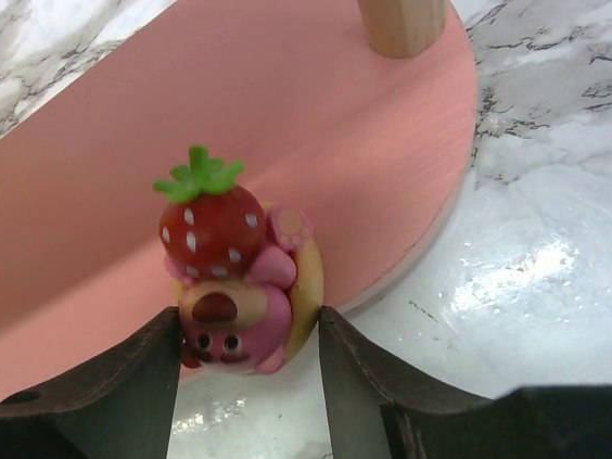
> distance gripper fingertips→the marble @ (501,309)?
1. 4.8 centimeters
2. 9.5 centimeters
3. 1.2 centimeters
4. 2.4 centimeters
2
> Is the strawberry figurine @ (213,228) less than 9.5 centimeters from the gripper's fingertips?
1. Yes
2. No
1
